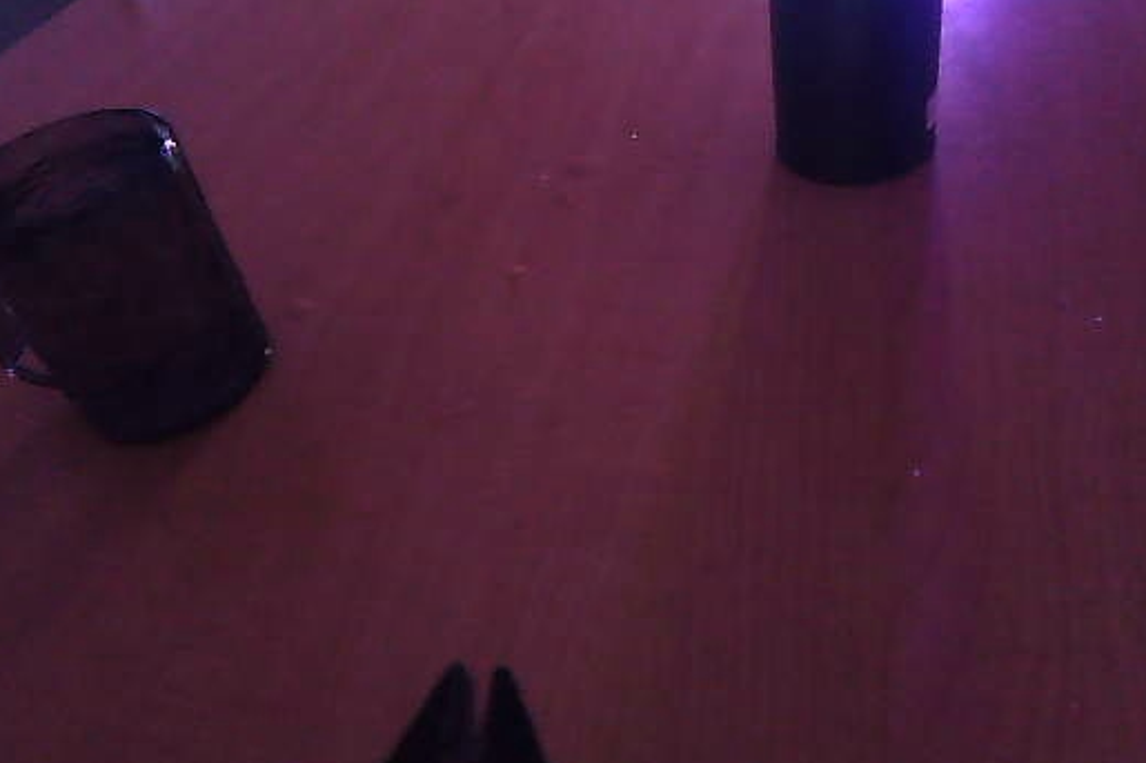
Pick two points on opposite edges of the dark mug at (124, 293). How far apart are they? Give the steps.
Real size ~ 12.5 cm
Endpoints: (0, 145), (224, 413)
Size in pixels = sqrt((224 - 0)**2 + (413 - 145)**2) = 349 px
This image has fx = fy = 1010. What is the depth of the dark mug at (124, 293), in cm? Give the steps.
Distance = focal length * real size / size in pixels = 1010 * 12.5 / 349 = 36.2 cm
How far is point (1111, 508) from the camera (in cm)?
28.1
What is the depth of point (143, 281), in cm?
34.7
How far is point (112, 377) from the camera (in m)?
0.363
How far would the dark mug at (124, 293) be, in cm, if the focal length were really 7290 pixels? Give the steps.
Distance = focal length * real size / size in pixels = 7290 * 12.5 / 349 = 261.1 cm
